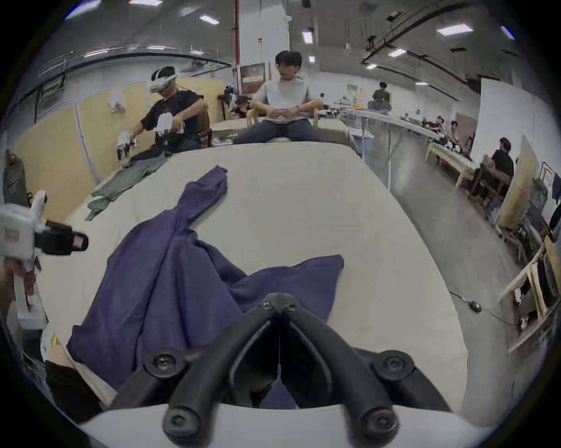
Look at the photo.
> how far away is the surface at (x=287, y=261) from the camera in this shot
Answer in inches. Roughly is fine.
11 in.
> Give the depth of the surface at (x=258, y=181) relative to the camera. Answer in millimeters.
516 mm.
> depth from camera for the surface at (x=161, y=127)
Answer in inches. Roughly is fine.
30 in.
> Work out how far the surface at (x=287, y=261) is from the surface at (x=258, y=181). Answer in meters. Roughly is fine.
0.32 m.
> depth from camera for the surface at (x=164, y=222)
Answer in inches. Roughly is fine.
13 in.
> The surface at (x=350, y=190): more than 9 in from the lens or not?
Yep.
